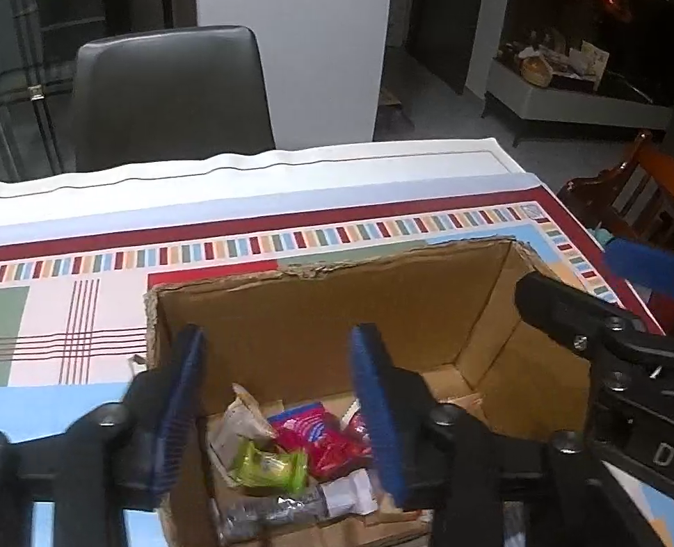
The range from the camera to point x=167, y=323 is 0.218 metres.
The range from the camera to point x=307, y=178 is 0.546 metres.
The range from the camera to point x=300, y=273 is 0.230 metres.
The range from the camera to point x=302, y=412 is 0.294 metres.
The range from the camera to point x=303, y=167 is 0.563 metres.
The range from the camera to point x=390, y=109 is 1.784 metres.
